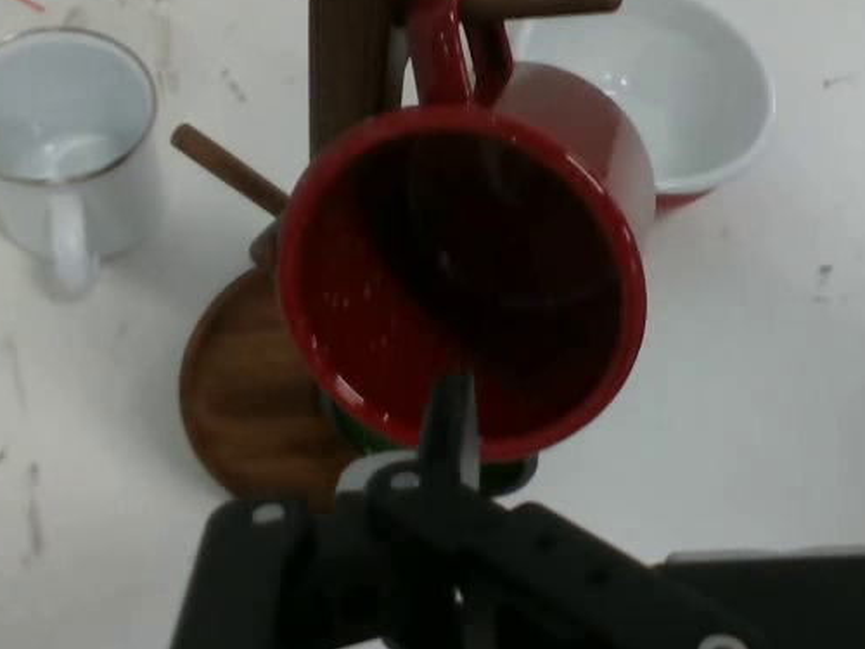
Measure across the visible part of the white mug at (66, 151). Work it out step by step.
Actual span ≈ 12.3 cm
Endpoints: (63, 27), (71, 296)
Span in the image = sqrt((71 - 63)^2 + (296 - 27)^2) = 269 px
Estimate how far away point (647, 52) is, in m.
0.623
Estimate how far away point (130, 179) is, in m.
0.469
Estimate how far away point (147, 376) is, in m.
0.491
